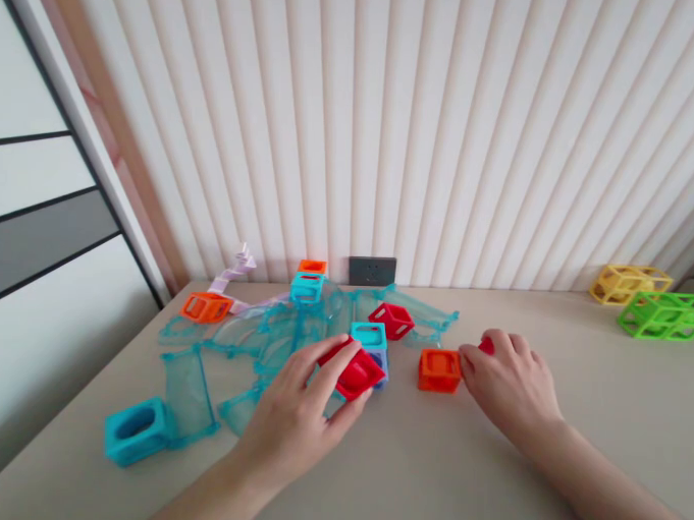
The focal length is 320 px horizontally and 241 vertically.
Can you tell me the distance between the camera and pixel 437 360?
43.9 centimetres

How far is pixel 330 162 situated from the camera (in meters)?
0.455

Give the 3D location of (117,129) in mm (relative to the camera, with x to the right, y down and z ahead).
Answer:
(-329, -248, 449)

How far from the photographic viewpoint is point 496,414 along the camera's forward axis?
1.182 feet

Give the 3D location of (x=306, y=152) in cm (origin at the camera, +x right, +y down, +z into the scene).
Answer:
(-5.9, -20.8, 44.6)

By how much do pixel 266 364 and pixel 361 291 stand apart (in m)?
0.215

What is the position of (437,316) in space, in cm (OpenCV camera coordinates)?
(15.1, 12.3, 54.3)

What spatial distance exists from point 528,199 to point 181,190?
0.564 meters

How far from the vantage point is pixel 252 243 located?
60.1cm

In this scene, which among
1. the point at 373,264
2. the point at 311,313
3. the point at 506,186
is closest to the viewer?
the point at 506,186

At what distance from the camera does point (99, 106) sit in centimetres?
42.2

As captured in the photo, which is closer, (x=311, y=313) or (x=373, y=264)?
(x=311, y=313)

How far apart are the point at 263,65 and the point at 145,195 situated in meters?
0.341

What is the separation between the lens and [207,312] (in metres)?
0.541

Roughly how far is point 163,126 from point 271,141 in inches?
6.05

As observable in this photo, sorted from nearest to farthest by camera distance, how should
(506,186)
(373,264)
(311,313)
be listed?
(506,186) < (311,313) < (373,264)

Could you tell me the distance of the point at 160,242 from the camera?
2.040ft

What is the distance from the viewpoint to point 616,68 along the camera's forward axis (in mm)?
310

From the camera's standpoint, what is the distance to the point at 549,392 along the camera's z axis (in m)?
0.359

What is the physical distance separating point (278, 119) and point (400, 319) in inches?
16.33

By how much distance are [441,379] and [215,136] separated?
0.528 m

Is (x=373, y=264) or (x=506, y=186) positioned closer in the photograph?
(x=506, y=186)
